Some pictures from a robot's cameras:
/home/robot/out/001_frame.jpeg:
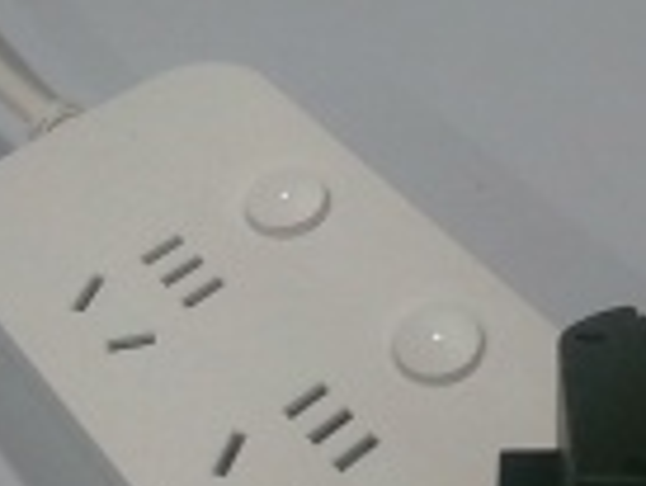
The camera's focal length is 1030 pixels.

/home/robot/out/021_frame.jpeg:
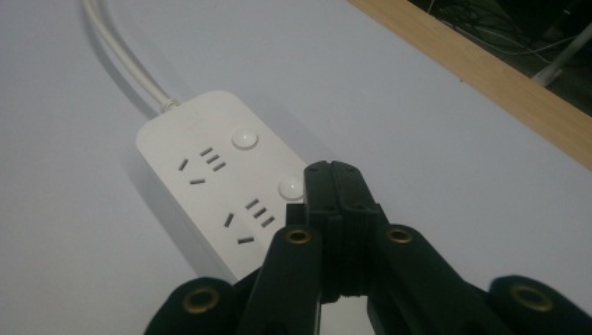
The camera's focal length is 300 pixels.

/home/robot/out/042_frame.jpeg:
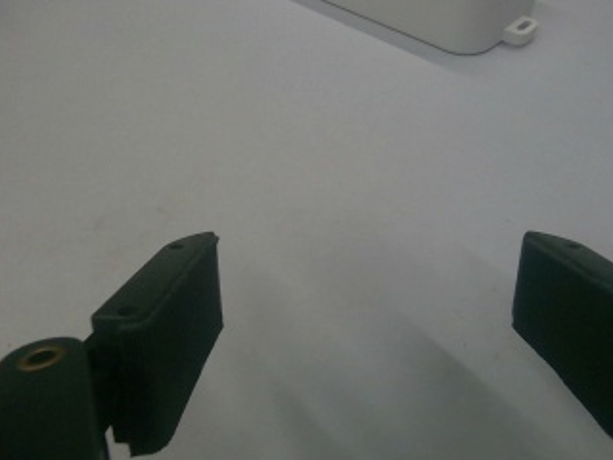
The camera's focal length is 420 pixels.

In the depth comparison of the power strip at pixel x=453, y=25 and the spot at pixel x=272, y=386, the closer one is the spot at pixel x=272, y=386.
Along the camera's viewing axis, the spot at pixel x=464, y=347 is 11.8 cm out.
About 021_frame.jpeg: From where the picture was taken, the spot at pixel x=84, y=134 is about 20.3 cm away.
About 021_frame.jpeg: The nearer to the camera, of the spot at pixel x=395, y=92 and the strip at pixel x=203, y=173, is the strip at pixel x=203, y=173.
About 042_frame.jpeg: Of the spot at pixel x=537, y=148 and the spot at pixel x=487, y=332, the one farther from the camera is the spot at pixel x=537, y=148.
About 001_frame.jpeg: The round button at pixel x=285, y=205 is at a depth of 18.5 cm.
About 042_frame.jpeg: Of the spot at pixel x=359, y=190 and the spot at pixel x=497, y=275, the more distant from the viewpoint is the spot at pixel x=359, y=190.
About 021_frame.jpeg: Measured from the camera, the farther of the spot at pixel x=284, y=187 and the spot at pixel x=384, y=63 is the spot at pixel x=384, y=63.
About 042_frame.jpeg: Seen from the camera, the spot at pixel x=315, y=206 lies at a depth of 15.5 cm.
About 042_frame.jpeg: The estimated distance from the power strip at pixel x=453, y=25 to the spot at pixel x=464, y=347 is 15.9 cm.
